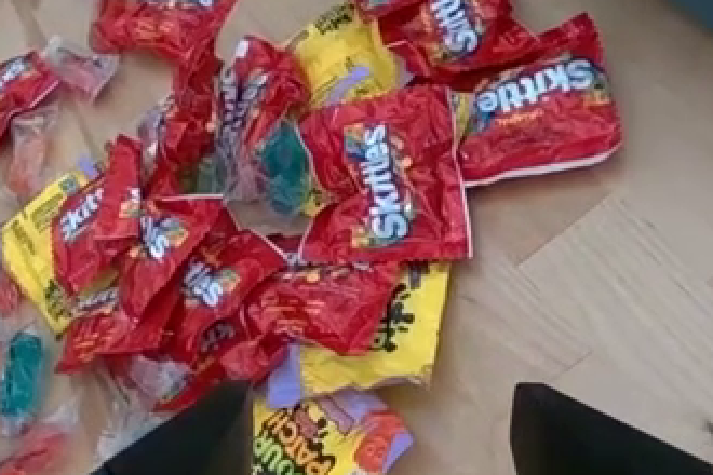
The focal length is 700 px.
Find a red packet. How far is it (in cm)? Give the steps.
Location: (545, 117)
Opposite edges: (475, 117), (609, 84)
Span in pixels = sqrt((609 - 475)**2 + (117 - 84)**2) = 138 px
Actual span ~ 5.6 cm
Depth = focal length * actual span / span in pixels = 700 * 5.6 / 138 = 28.4 cm
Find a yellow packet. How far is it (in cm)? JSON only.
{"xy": [333, 441], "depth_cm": 27.5}
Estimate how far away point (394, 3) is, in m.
0.340
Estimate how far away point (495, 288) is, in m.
0.287
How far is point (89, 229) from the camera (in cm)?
36.0
